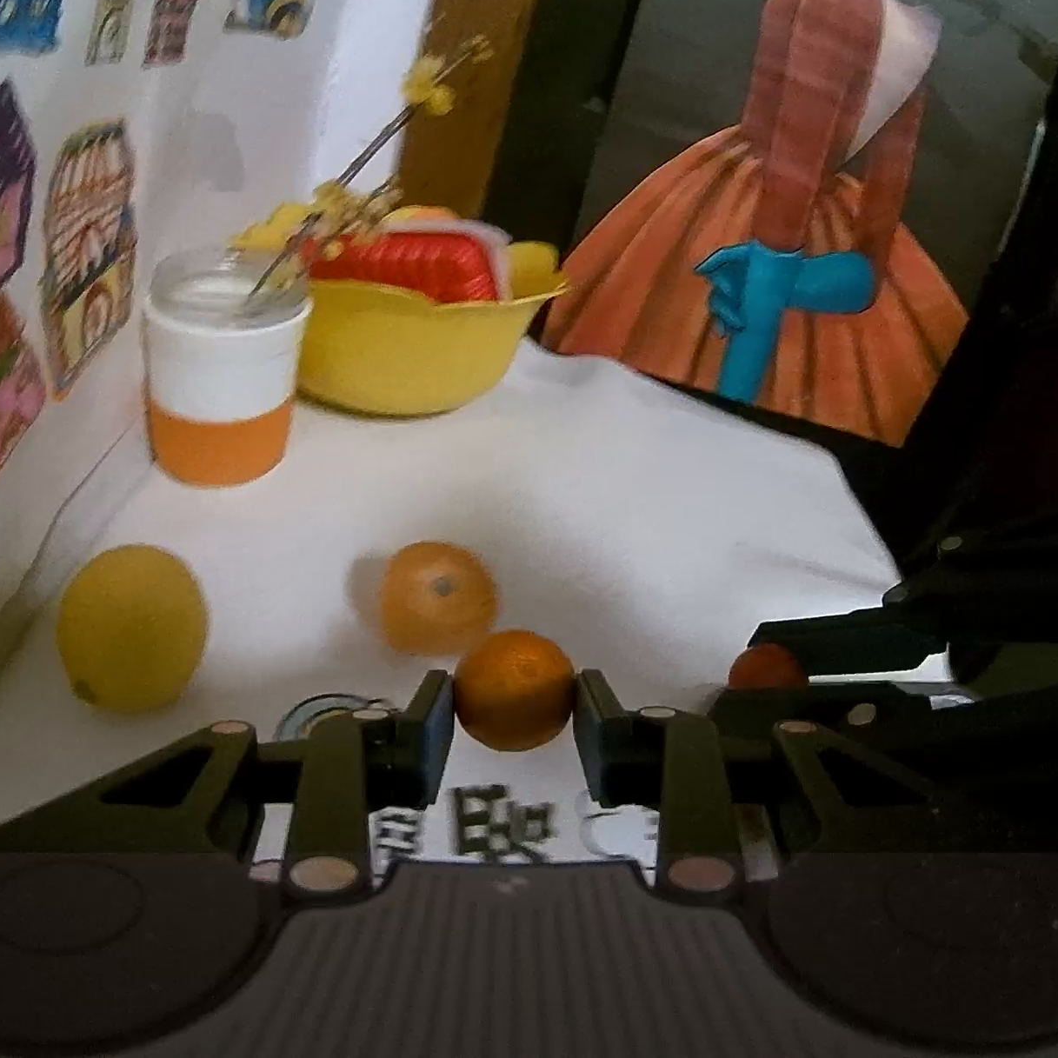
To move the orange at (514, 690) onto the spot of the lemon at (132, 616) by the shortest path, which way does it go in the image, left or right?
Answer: left
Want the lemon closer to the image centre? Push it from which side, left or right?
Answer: left
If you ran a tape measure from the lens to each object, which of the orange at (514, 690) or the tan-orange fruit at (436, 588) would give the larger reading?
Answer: the tan-orange fruit
